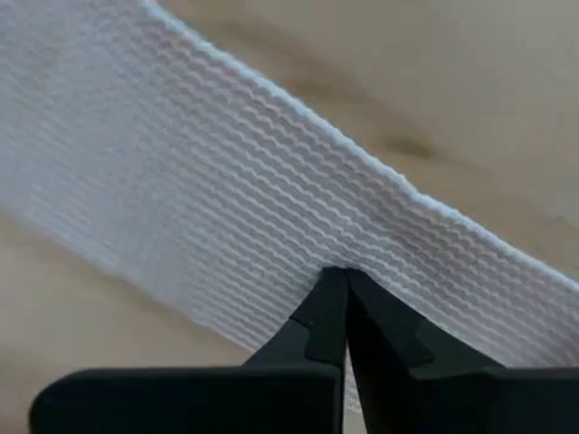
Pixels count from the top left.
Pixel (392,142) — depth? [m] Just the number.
0.08
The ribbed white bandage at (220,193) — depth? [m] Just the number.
0.09
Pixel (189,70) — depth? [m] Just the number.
0.08
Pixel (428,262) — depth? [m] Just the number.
0.09
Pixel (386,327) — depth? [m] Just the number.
0.07
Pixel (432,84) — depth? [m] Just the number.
0.07
